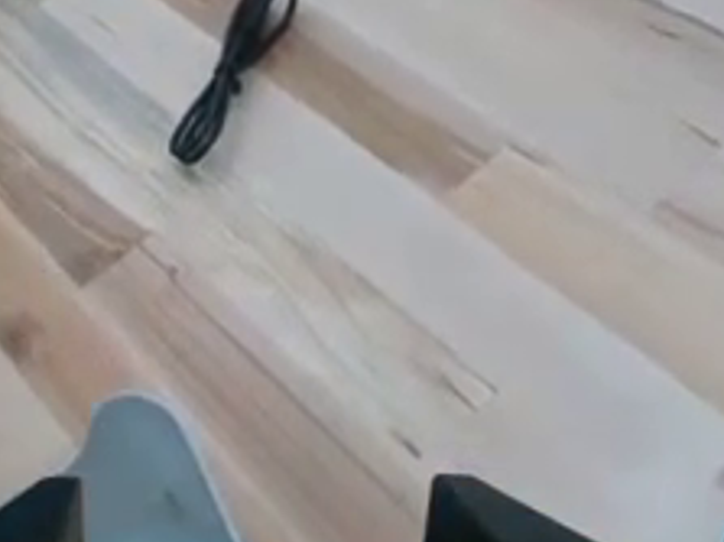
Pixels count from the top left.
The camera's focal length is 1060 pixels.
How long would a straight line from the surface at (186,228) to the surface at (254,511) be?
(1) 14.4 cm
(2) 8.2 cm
1

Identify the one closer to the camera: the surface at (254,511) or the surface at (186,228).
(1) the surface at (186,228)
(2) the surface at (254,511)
2

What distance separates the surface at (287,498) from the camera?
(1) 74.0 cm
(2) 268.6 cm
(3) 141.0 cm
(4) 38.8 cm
4

